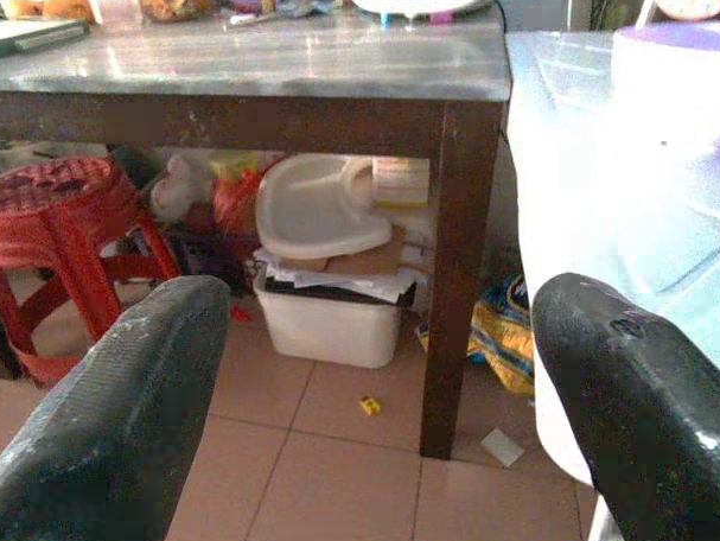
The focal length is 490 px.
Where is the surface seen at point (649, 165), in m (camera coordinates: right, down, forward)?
(0.178, -0.064, 0.297)

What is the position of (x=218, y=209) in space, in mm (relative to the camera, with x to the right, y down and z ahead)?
(-361, -156, 1239)

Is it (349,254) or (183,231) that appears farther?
(183,231)

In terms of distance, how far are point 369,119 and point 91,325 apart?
725 mm

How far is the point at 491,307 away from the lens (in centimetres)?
93.2

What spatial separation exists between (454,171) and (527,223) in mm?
305

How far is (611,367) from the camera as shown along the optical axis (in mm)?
73

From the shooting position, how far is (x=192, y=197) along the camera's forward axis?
1288 millimetres

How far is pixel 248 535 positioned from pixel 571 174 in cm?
81.8

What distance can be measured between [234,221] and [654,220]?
1.09m

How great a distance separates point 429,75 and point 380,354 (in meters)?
0.69

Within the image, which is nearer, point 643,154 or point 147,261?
point 643,154

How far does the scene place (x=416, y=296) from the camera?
0.99m

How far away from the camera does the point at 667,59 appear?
28.5cm

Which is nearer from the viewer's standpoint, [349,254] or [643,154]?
[643,154]

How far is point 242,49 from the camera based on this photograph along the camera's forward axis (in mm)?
675

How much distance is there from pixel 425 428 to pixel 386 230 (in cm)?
41.2

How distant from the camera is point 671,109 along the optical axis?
0.30m

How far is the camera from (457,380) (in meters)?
0.80

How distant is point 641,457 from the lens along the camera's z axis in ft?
0.22

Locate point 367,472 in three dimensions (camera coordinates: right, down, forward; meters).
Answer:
(0.014, 0.385, 0.917)

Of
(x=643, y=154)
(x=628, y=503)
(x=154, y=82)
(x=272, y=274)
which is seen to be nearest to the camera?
(x=628, y=503)

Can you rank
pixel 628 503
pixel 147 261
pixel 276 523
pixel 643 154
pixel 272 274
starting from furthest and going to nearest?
pixel 147 261 > pixel 272 274 > pixel 276 523 > pixel 643 154 > pixel 628 503
